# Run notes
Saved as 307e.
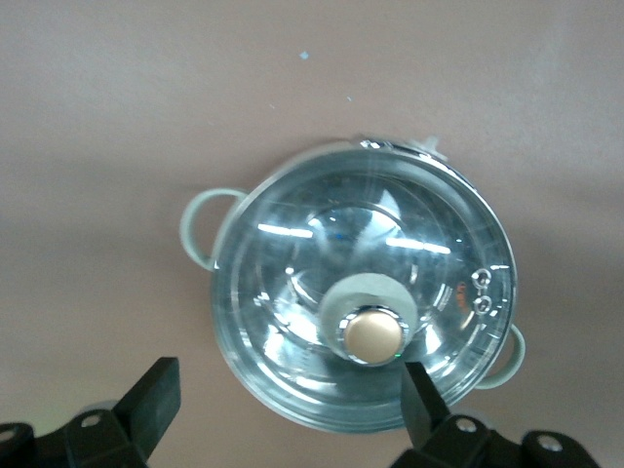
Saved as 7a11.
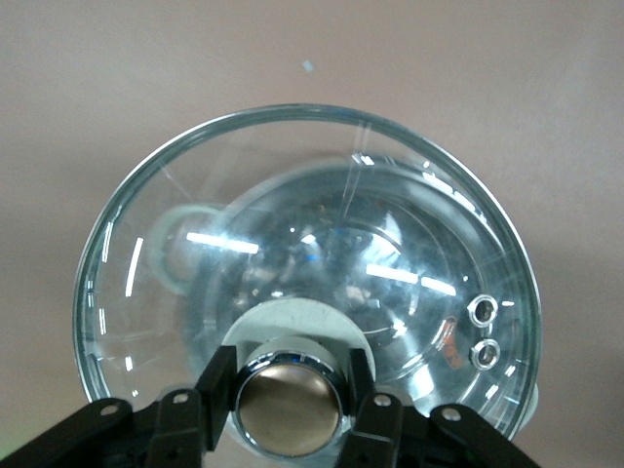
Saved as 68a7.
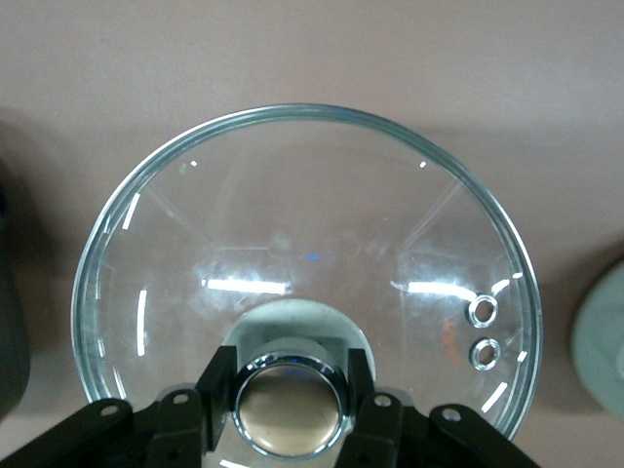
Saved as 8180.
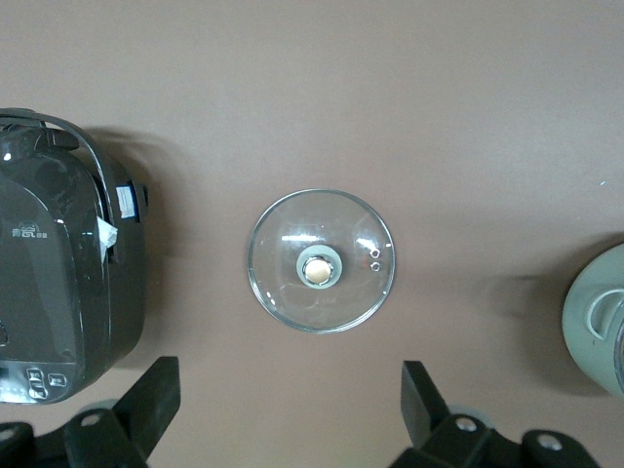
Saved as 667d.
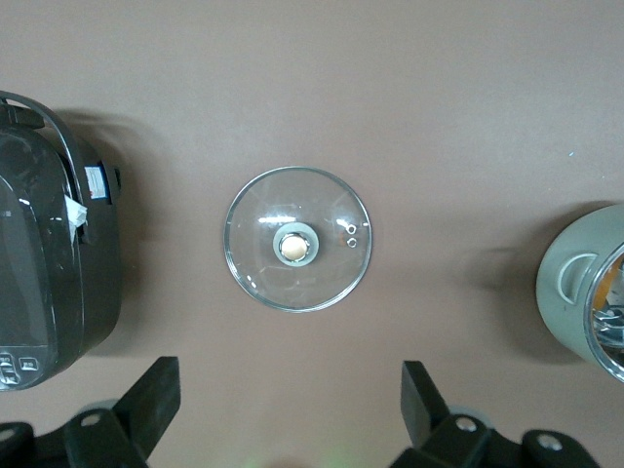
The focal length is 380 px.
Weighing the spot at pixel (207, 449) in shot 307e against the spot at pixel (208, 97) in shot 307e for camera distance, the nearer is the spot at pixel (208, 97) in shot 307e.
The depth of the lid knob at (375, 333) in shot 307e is 0.245 metres.
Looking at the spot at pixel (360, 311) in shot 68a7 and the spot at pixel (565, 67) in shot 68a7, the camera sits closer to the spot at pixel (360, 311) in shot 68a7.
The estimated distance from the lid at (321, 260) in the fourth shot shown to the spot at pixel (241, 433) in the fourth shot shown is 0.373 metres.
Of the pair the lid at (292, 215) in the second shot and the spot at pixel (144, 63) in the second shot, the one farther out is the spot at pixel (144, 63) in the second shot.
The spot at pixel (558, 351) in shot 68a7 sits 0.493 metres from the camera.
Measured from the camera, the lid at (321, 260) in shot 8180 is 0.560 metres away.
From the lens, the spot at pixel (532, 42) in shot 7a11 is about 0.331 metres away.
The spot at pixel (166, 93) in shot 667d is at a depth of 0.585 metres.
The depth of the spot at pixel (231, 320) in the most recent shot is 0.648 metres.
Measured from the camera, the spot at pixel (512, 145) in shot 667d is 0.577 metres away.
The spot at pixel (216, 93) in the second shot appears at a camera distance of 0.357 metres.
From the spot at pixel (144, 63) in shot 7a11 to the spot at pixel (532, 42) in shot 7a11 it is 0.355 metres.
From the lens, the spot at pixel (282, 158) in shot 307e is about 0.404 metres away.
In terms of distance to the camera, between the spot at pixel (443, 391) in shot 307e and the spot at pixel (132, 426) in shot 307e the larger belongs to the spot at pixel (443, 391) in shot 307e.
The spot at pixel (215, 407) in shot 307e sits 0.479 metres from the camera.
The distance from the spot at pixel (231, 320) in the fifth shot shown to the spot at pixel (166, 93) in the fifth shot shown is 0.382 metres.
